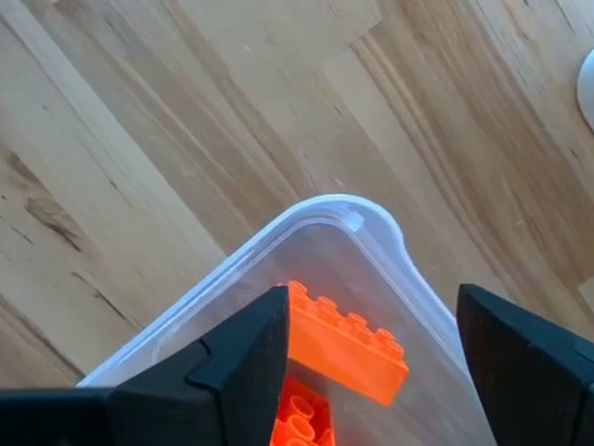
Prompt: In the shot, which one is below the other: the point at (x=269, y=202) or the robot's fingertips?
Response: the robot's fingertips

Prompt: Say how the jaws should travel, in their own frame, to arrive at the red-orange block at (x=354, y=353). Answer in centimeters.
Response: left: 0.4 cm; down: 5.4 cm; forward: 5.0 cm

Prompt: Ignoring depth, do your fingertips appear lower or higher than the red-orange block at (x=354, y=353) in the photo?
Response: higher

